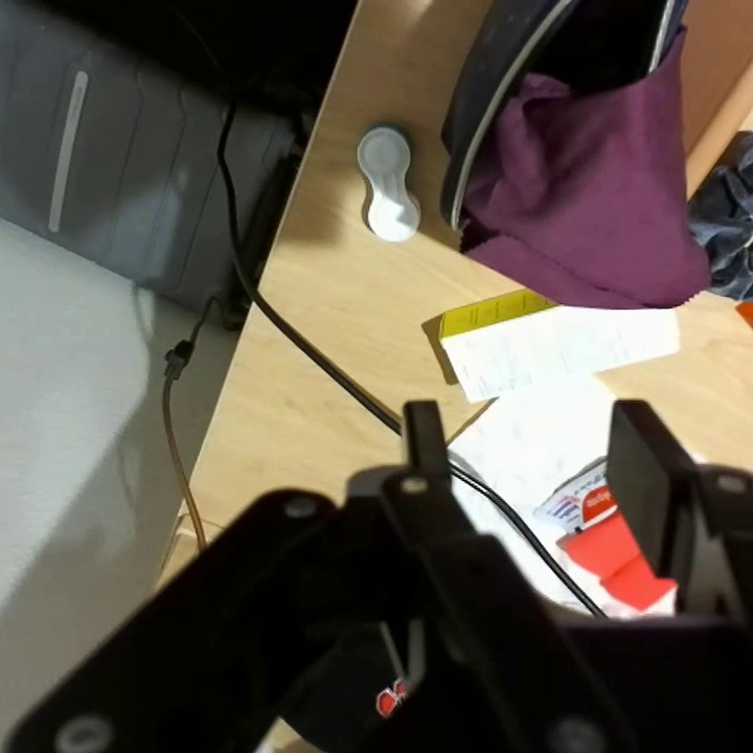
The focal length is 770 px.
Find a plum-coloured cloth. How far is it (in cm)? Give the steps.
Pixel: (575, 205)
Edge pixels: (467, 192), (684, 169)
Size in pixels = sqrt((684 - 467)^2 + (192 - 169)^2) = 218 px
Physical size ≈ 8.8 cm
Depth = focal length * physical size / size in pixels = 770 * 8.8 / 218 = 31.1 cm
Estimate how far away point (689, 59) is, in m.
0.338
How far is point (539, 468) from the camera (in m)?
0.554
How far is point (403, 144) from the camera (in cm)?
41.9
